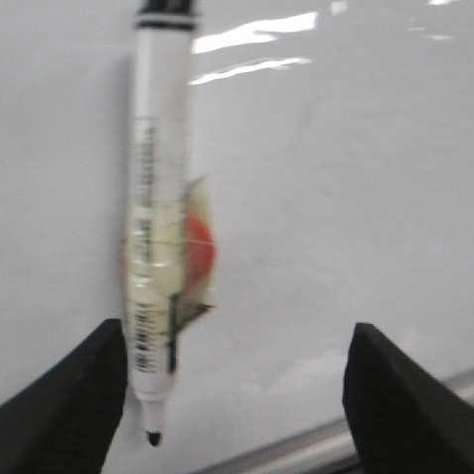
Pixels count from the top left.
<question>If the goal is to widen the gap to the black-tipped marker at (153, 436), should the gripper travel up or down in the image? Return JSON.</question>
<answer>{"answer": "up"}</answer>
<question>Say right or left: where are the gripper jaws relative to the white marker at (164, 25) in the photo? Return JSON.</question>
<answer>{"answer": "right"}</answer>
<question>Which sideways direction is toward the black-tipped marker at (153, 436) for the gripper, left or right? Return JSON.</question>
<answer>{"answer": "left"}</answer>
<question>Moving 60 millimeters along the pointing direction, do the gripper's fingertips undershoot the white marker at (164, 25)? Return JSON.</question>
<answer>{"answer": false}</answer>
